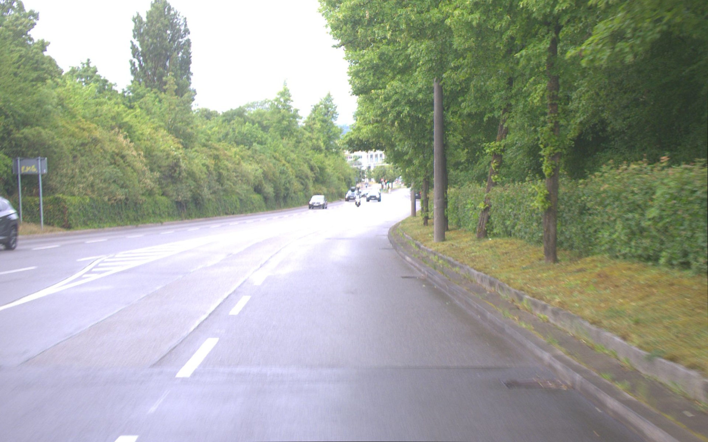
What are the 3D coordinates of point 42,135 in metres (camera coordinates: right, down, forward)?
(-13.33, -3.47, 54.40)

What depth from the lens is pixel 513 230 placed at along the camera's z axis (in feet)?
96.1

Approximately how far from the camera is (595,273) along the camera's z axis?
17703 millimetres

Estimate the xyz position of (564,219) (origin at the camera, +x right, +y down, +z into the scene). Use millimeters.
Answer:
(3451, 52, 20508)

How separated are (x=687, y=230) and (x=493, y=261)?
941 centimetres

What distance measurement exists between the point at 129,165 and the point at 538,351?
56.9 metres

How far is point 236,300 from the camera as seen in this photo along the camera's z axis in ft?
65.5

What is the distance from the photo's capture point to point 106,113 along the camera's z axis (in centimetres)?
7287

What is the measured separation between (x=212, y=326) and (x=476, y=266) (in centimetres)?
872

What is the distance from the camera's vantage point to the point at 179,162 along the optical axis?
74772mm

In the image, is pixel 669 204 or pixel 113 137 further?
pixel 113 137

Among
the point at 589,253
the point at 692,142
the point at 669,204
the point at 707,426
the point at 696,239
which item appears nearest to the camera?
the point at 707,426

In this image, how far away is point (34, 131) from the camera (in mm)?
54658

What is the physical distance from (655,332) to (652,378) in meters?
1.26

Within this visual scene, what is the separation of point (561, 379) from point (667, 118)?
21583mm

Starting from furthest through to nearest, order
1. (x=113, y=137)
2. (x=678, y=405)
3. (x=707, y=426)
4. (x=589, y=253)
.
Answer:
(x=113, y=137) → (x=589, y=253) → (x=678, y=405) → (x=707, y=426)

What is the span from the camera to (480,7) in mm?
18814

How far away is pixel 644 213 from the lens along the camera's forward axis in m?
16.6

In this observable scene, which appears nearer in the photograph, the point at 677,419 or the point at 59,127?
the point at 677,419

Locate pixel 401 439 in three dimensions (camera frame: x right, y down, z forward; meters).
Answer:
(0.32, 1.45, 8.23)

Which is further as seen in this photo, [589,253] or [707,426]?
[589,253]

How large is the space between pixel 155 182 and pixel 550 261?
52367 millimetres

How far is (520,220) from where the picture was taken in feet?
91.5
